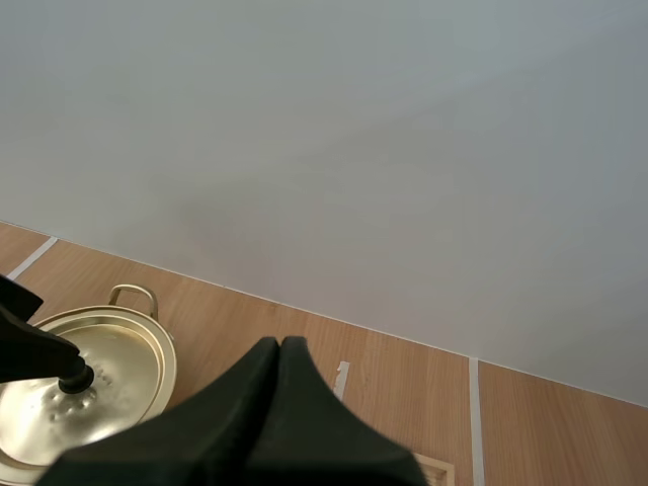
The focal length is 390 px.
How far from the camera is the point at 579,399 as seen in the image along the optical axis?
0.492 meters

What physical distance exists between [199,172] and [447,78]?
0.852ft

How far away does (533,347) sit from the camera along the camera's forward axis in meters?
0.475

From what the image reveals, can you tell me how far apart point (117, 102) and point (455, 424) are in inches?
19.53

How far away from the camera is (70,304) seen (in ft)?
1.616

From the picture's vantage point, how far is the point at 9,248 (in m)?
0.543

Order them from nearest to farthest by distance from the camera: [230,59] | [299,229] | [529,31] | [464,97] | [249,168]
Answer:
[529,31], [464,97], [230,59], [249,168], [299,229]

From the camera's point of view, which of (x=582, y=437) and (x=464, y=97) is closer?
(x=464, y=97)

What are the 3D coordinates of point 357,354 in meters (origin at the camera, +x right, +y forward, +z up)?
(0.040, 0.498, -0.137)

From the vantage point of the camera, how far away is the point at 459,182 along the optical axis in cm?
34.6

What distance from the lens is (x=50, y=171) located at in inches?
18.66

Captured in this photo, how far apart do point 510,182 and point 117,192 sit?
430mm

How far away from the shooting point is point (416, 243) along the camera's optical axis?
406 millimetres

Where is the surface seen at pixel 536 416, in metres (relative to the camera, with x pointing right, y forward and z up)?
(0.252, 0.468, -0.204)

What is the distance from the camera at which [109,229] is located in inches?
20.58

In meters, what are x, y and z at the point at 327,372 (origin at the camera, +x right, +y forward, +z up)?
(0.001, 0.474, -0.151)

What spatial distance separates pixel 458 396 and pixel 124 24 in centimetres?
51.4

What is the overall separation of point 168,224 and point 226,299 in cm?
12.5

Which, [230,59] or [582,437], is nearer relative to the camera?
[230,59]

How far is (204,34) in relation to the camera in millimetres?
310

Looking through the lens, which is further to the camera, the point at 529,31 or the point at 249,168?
the point at 249,168

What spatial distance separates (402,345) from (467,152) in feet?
0.935

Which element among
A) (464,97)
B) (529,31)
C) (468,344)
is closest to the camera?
(529,31)
